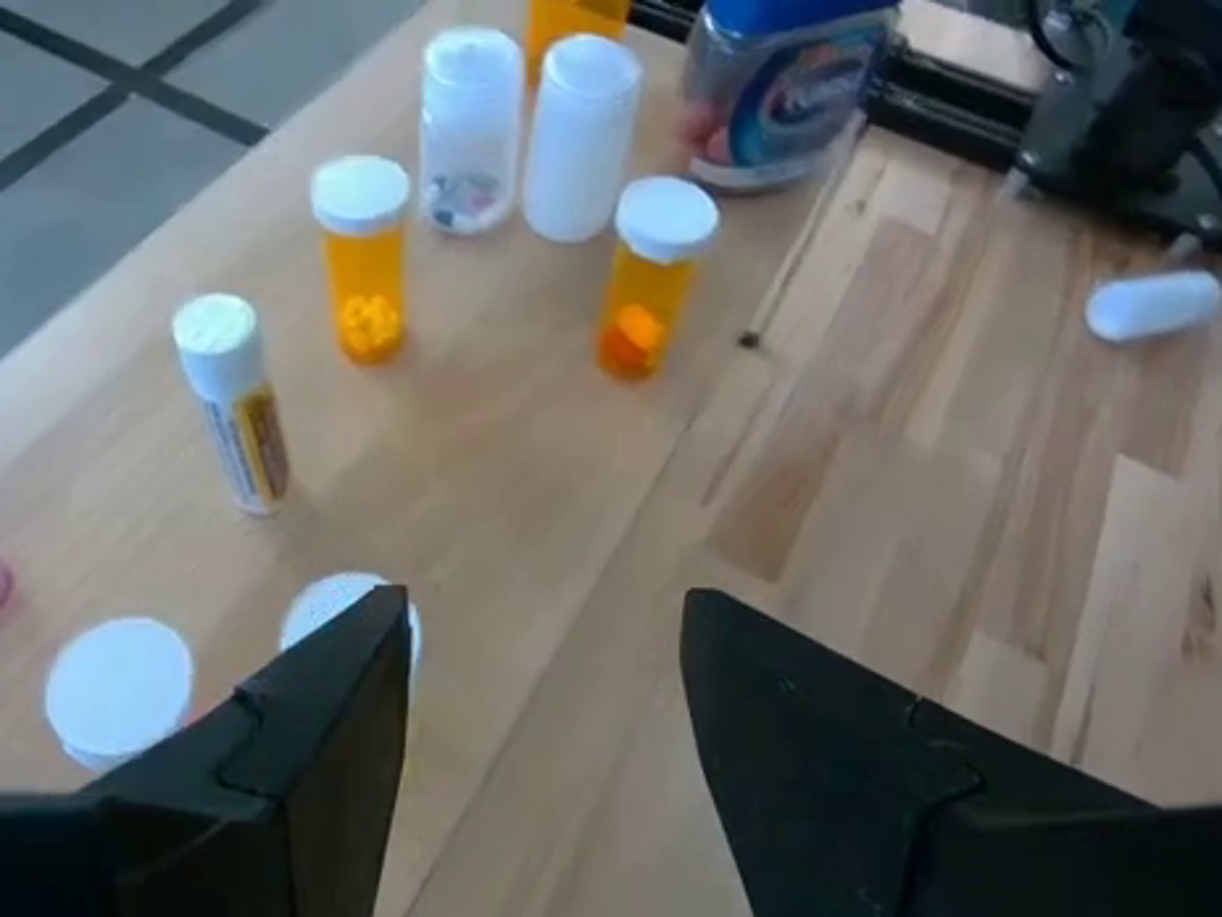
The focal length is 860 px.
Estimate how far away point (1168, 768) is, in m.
0.367
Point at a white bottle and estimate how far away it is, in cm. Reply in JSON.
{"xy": [593, 69], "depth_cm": 26.9}
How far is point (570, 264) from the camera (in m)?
0.303
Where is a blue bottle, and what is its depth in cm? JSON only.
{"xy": [780, 61], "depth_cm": 27.8}
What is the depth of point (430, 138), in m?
0.276
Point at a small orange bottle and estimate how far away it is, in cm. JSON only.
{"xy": [670, 212], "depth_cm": 23.1}
